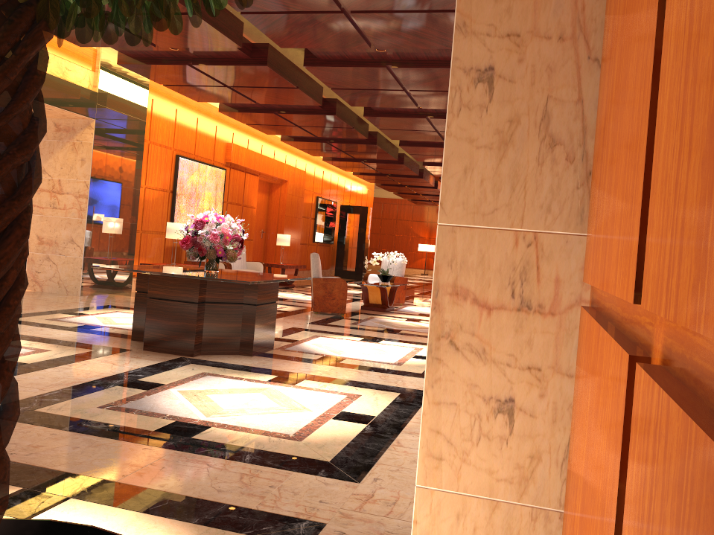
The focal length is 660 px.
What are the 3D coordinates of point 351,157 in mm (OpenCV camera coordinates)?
(-145, -2689, 16009)

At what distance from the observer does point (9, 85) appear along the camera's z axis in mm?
539

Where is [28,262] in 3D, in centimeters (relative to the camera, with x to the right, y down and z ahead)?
(-520, -9, 1051)

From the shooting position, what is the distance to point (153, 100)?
1168cm

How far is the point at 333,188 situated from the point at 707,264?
21.9 metres

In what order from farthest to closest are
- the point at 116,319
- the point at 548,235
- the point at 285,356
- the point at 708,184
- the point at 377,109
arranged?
1. the point at 377,109
2. the point at 116,319
3. the point at 285,356
4. the point at 548,235
5. the point at 708,184

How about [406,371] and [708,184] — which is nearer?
[708,184]

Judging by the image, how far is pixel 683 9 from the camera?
0.50m

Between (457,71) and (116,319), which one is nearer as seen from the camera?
(457,71)

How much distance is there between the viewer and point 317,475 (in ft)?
10.7

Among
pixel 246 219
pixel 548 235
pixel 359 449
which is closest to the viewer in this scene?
pixel 548 235

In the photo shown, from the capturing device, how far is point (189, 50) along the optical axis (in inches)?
319

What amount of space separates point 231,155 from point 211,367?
956cm

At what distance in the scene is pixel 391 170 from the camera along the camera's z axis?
59.2ft

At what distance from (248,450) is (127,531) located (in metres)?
1.08

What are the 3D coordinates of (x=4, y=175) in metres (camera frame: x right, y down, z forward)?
(-0.29, -0.08, 0.55)

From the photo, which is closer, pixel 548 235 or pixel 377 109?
pixel 548 235

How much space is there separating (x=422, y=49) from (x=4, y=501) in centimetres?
725

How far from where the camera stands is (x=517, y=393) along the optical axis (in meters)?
1.45

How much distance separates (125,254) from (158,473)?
8.78 meters

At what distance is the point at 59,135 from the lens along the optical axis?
34.0 feet

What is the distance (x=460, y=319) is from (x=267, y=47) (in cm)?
741

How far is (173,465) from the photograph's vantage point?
3.23 metres
